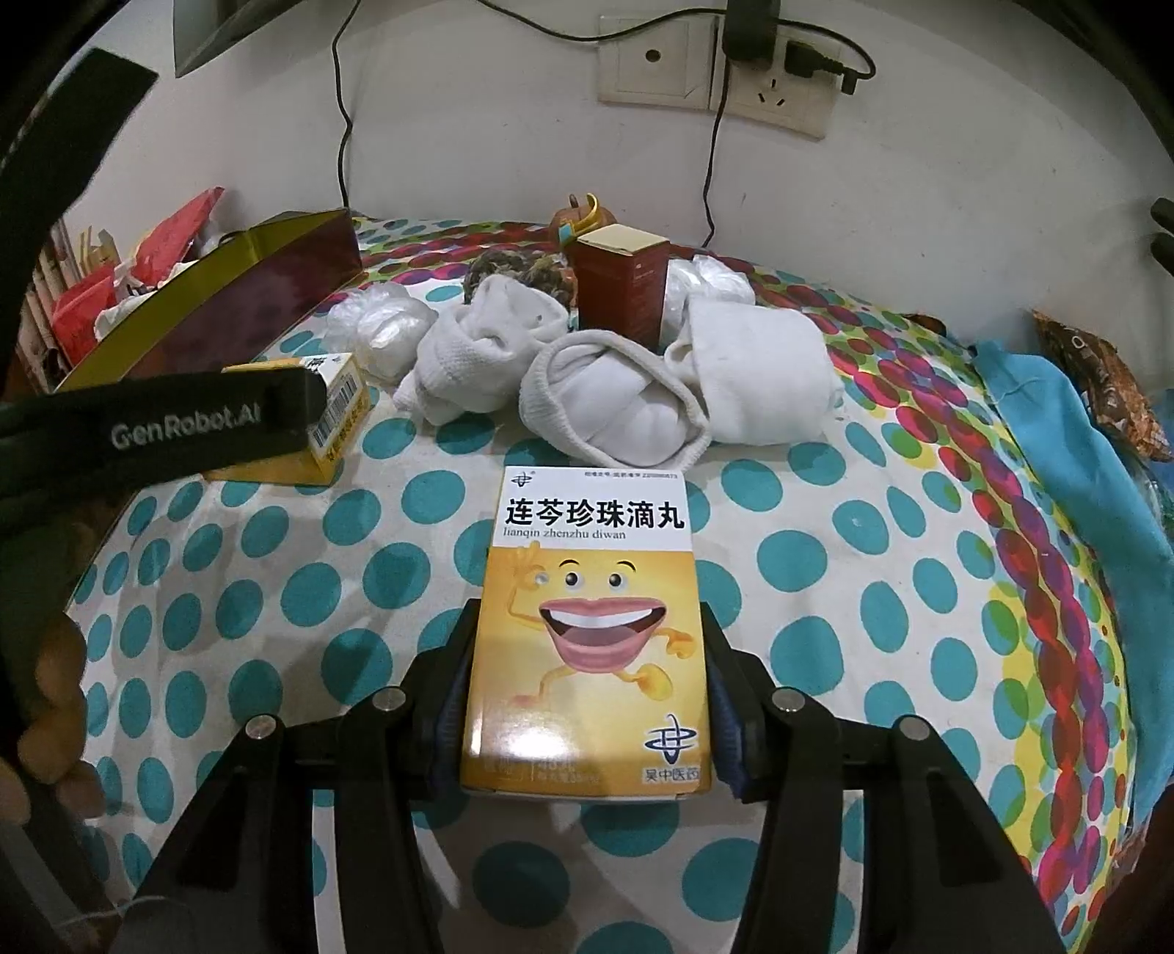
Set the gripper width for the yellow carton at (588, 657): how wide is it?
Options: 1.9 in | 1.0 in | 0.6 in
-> 1.9 in
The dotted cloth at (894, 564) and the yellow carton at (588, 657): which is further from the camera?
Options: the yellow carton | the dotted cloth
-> the dotted cloth
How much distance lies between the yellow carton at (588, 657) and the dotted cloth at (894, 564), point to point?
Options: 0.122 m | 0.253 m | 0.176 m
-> 0.122 m
